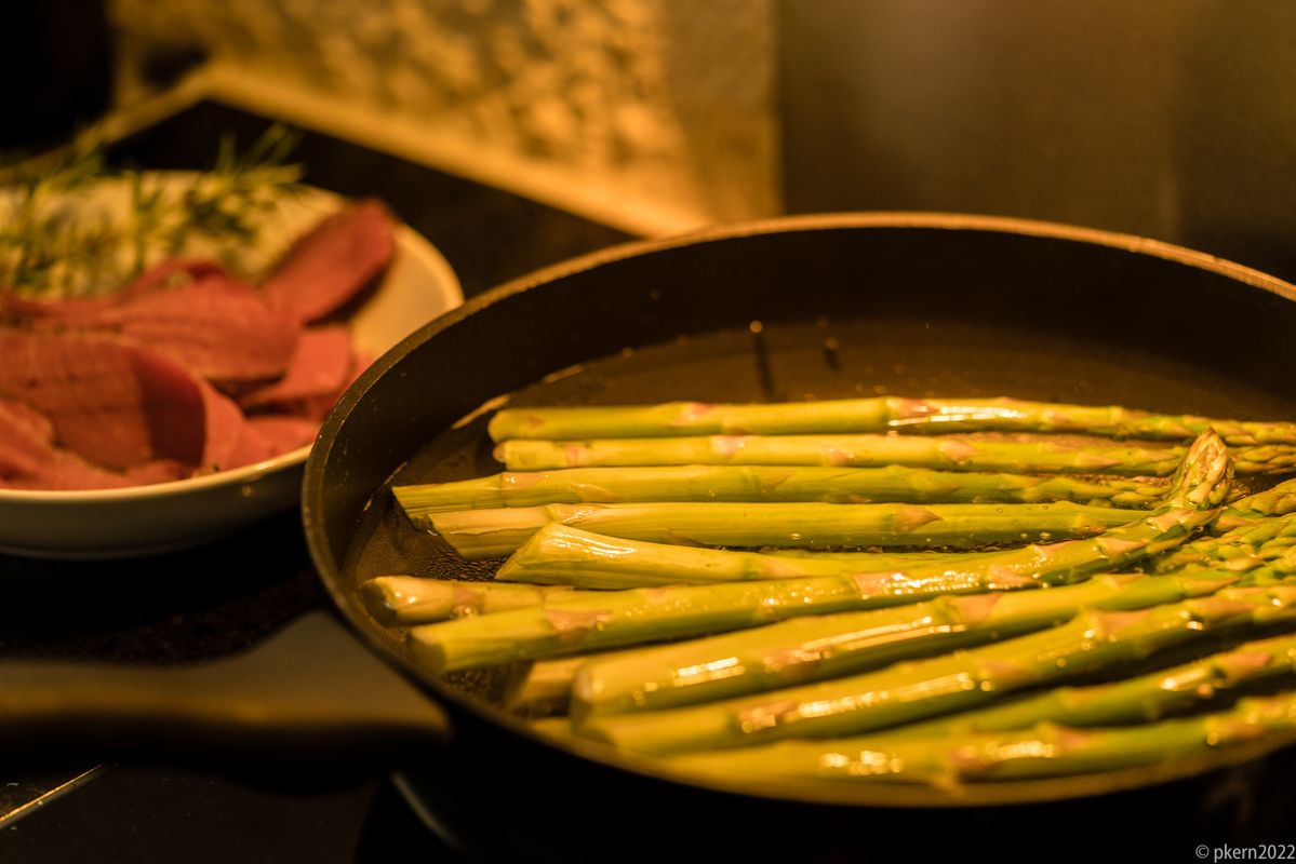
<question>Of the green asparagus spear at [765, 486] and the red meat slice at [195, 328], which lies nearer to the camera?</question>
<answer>The green asparagus spear.</answer>
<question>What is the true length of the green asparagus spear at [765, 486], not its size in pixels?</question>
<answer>19.3 cm.</answer>
